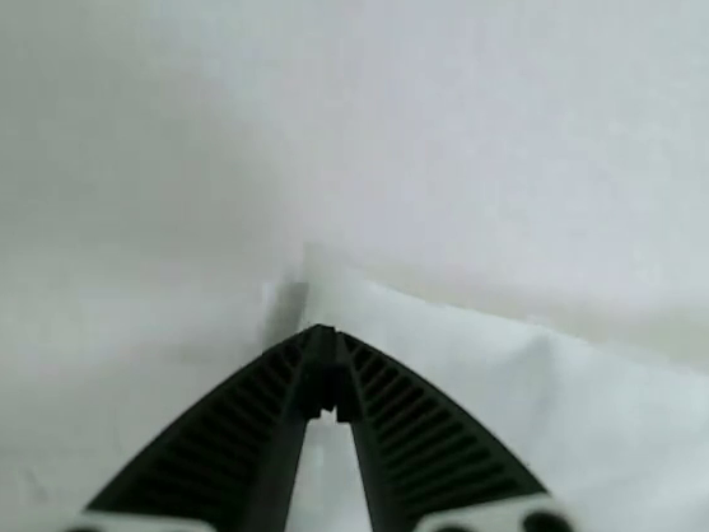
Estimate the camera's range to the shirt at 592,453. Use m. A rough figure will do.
0.18 m
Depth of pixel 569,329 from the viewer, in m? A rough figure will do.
0.17 m
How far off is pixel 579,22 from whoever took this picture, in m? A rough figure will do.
0.15 m
